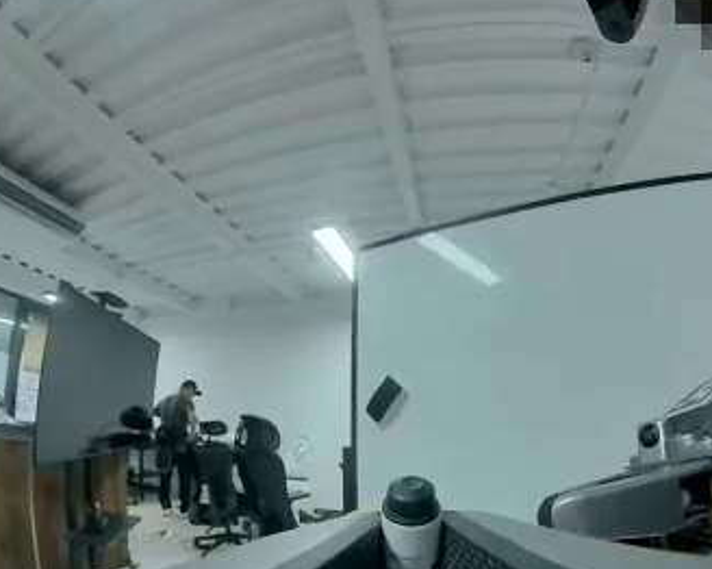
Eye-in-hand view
Between pixel (x=211, y=520) and pixel (x=344, y=248), how far is it, in metres?
2.46 m
which is nearer, pixel (x=144, y=378) or pixel (x=344, y=248)
pixel (x=144, y=378)
In three-dimensional space, how far apart are pixel (x=250, y=426) and pixel (x=313, y=148), in metres?
1.78 m
How much is the distance from pixel (x=144, y=378) to pixel (x=209, y=129), in metres?
1.65 m
